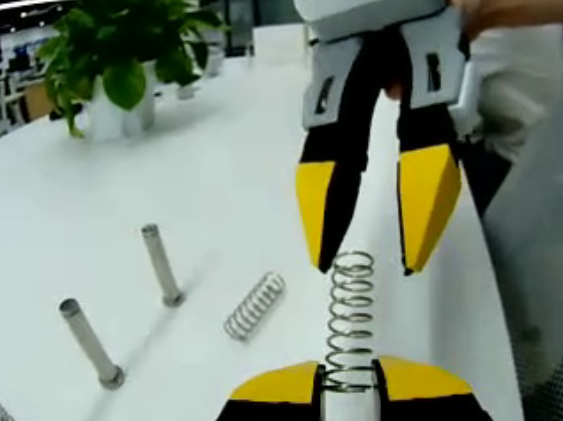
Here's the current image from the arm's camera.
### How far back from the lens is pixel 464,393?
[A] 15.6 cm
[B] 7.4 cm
B

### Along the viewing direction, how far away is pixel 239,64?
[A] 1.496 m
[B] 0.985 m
A

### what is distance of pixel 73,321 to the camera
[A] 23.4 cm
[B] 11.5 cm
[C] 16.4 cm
C

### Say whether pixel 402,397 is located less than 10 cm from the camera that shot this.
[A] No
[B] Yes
B

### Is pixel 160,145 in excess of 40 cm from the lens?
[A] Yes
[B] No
A

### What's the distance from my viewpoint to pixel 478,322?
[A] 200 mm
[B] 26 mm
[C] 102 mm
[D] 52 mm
A

